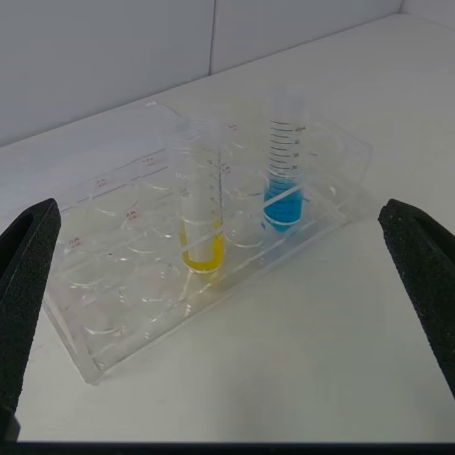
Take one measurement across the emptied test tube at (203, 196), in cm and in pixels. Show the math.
True size ≈ 2.4 cm
Edges: (178, 200), (220, 194)
Apparent size = √((220 - 178)² + (200 - 194)²) = 42 px
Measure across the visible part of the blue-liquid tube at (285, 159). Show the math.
True size ≈ 2.3 cm
Edges: (267, 158), (303, 160)
Apparent size = √((303 - 267)² + (160 - 158)²) = 36 px
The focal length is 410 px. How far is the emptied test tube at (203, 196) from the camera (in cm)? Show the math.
Depth = focal length × true size / apparent size = 410 × 2.4 / 42 = 23.4 cm
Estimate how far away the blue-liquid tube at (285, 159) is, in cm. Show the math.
Depth = focal length × true size / apparent size = 410 × 2.3 / 36 = 26.2 cm
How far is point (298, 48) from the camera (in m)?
0.57
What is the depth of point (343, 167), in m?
0.40
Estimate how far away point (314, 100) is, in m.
0.48
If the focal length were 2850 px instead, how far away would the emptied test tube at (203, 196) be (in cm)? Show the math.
Depth = focal length × true size / apparent size = 2850 × 2.4 / 42 = 162.9 cm
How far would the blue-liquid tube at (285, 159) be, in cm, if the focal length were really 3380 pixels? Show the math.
Depth = focal length × true size / apparent size = 3380 × 2.3 / 36 = 215.9 cm
